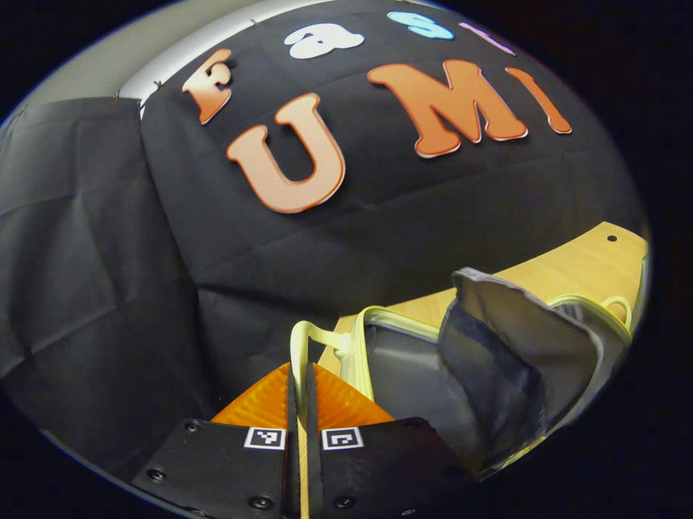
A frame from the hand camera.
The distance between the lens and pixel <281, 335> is 673 mm.
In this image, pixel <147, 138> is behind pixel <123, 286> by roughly 115 mm.
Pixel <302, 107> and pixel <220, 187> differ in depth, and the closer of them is pixel <302, 107>.
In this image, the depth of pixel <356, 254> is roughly 621 mm.
